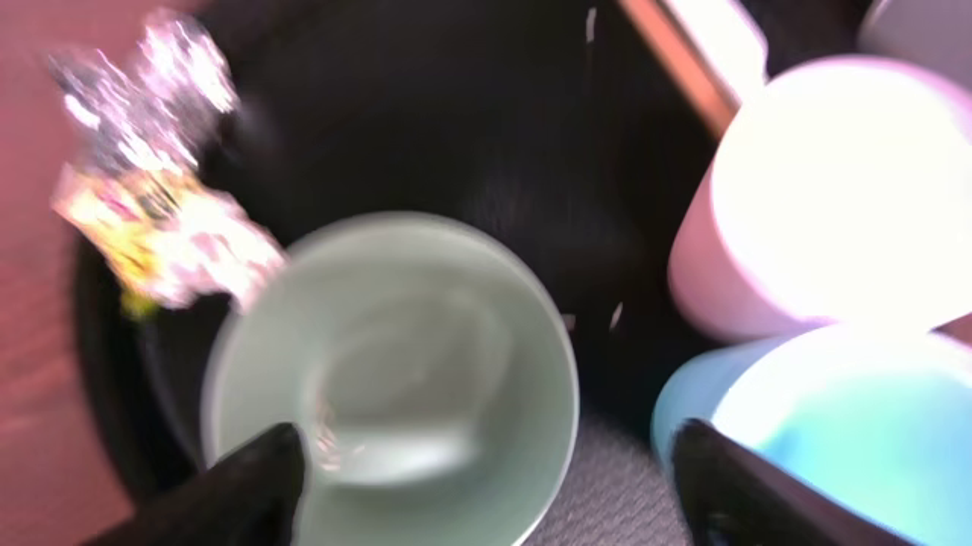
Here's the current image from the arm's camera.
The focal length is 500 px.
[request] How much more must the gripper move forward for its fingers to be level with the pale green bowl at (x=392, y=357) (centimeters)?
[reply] 9.7 cm
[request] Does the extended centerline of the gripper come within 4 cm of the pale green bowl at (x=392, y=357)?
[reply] no
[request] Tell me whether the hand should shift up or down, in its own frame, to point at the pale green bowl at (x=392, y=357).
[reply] down
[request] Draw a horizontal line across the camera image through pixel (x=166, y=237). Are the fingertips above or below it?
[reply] below
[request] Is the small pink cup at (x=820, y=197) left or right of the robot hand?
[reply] right
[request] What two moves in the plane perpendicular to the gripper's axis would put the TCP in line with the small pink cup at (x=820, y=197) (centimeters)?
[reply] 8.9 cm to the right, 3.3 cm up
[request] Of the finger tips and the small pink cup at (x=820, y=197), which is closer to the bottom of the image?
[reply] the finger tips
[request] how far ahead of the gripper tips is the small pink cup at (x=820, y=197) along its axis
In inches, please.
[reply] 2.2 in
